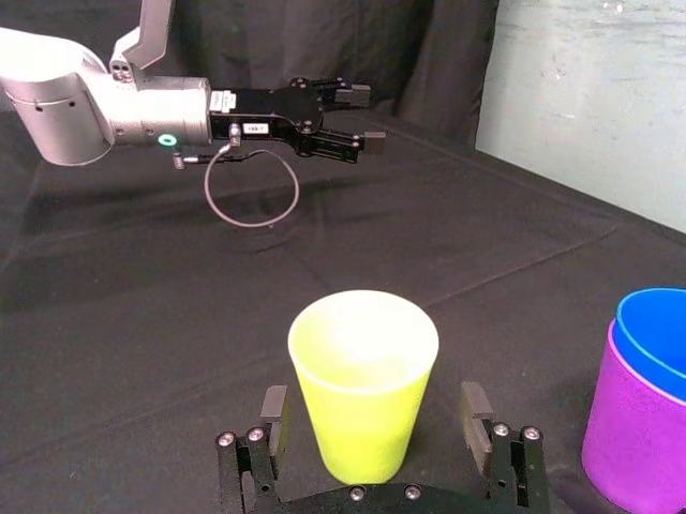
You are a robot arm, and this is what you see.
Report the depth value at the yellow-green cup seen at (x=362, y=347). Use a full sentence.
Answer:
Along the camera's viewing axis, the yellow-green cup seen at (x=362, y=347) is 215 millimetres out.
How long do you think the yellow-green cup seen at (x=362, y=347) is? Use a full sentence.
Answer:
Along its longest axis, the yellow-green cup seen at (x=362, y=347) measures 88 millimetres.
need width of the yellow-green cup seen at (x=362, y=347)
Tell me briefly.
Answer:
The yellow-green cup seen at (x=362, y=347) is roughly 54 millimetres across.
Based on this photo, what's the distance between the purple cup seen at (x=635, y=441) and the yellow-green cup seen at (x=362, y=347)? Use a full sentence.
Answer:
The yellow-green cup seen at (x=362, y=347) lies at a distance from the purple cup seen at (x=635, y=441) of about 122 millimetres.
